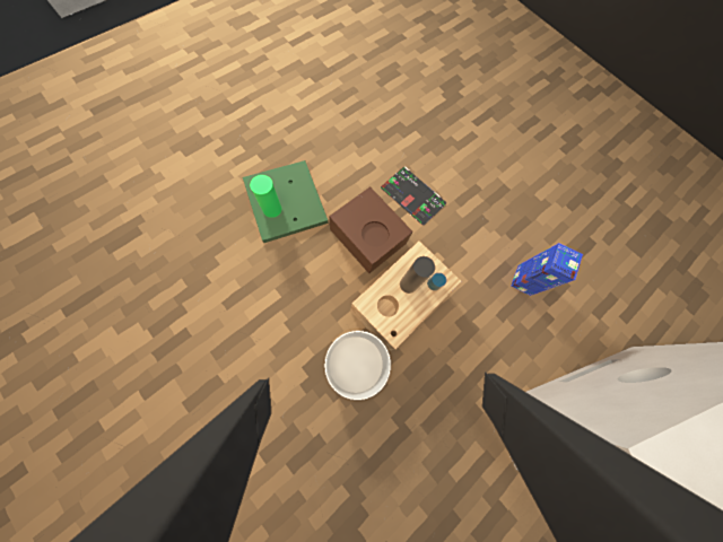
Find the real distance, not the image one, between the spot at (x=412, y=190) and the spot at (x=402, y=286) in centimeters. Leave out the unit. 18
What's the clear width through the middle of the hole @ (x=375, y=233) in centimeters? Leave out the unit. 3
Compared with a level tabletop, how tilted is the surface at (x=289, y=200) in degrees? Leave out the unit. 0
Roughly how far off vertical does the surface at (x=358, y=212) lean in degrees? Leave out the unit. 90
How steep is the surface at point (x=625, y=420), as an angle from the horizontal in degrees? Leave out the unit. 90
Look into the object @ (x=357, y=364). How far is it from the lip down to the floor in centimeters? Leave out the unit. 4
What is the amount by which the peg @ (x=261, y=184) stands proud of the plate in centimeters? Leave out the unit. 6
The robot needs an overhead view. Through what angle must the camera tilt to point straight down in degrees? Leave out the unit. 17
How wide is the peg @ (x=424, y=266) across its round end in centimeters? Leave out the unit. 2
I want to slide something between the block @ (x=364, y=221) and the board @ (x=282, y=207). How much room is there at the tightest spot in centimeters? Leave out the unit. 1
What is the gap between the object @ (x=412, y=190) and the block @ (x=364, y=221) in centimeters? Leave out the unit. 3
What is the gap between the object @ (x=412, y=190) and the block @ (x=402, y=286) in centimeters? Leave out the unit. 5
